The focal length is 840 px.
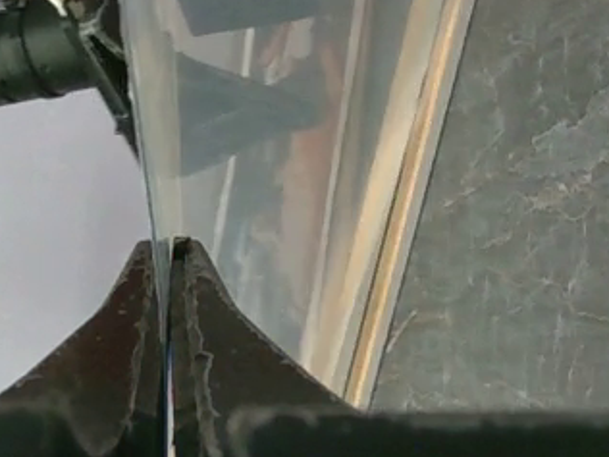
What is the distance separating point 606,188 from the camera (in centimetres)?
27.5

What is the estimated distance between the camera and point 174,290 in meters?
0.12

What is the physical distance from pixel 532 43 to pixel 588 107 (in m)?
0.05

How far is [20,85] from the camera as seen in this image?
407 millimetres

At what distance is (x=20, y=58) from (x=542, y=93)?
244mm

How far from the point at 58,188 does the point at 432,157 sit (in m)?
0.60

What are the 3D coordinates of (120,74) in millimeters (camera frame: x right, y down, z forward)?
(-84, -70, 368)

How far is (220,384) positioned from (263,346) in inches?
0.50

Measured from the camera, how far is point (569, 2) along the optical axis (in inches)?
11.90

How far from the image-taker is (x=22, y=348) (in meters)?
0.90

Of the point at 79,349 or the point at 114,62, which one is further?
the point at 114,62

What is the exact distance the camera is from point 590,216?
28.0 cm

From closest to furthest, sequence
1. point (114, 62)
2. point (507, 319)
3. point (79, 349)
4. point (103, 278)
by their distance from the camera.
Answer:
point (79, 349) → point (507, 319) → point (114, 62) → point (103, 278)

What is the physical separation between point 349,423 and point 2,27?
405 mm

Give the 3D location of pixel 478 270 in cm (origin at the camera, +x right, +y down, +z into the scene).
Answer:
(6.6, 1.6, 34.2)

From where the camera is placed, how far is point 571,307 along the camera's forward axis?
285 mm

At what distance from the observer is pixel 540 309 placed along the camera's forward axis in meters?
0.30

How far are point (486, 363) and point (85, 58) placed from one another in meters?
0.22

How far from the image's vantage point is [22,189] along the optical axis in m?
0.88

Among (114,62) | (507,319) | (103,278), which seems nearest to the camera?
(507,319)

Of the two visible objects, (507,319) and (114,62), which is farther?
(114,62)

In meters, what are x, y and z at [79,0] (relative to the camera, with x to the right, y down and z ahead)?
(-0.102, -0.103, 0.361)
